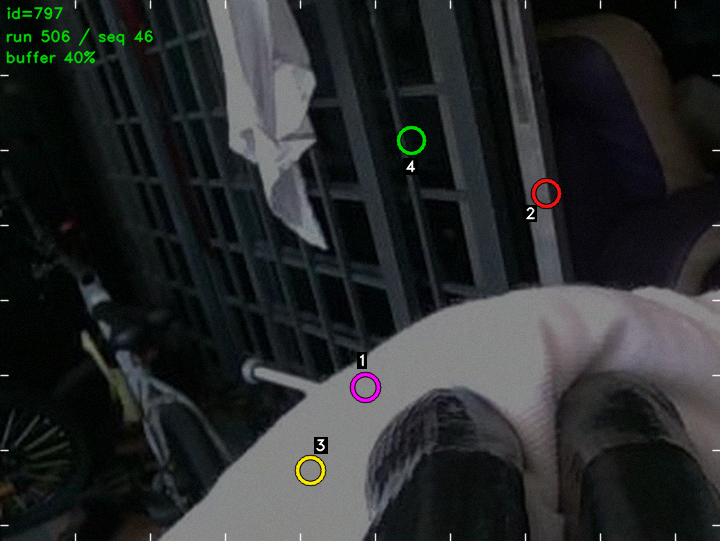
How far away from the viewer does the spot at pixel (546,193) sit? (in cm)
115.2 centimetres
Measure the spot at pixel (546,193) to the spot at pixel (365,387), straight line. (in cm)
107.9 centimetres
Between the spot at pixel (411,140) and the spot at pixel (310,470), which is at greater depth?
The spot at pixel (411,140)
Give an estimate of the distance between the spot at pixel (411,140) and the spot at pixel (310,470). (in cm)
107.0 centimetres
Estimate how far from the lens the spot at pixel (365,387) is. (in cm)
10.7 centimetres
